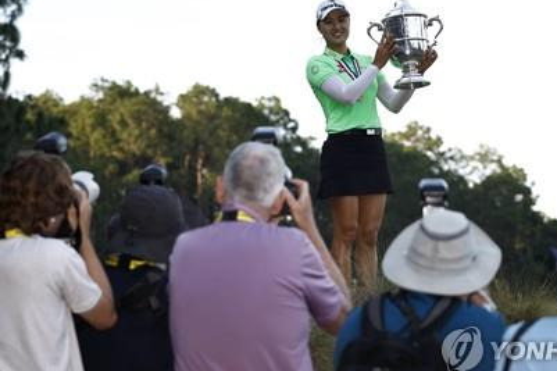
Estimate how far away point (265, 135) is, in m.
4.605
